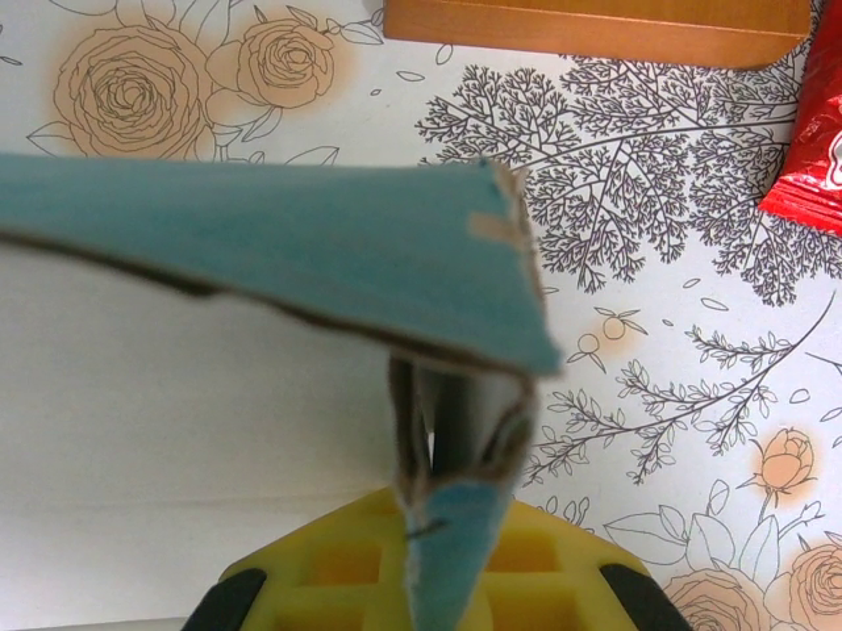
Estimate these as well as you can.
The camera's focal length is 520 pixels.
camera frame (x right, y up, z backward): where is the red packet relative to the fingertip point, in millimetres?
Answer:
(112, 71, -58)
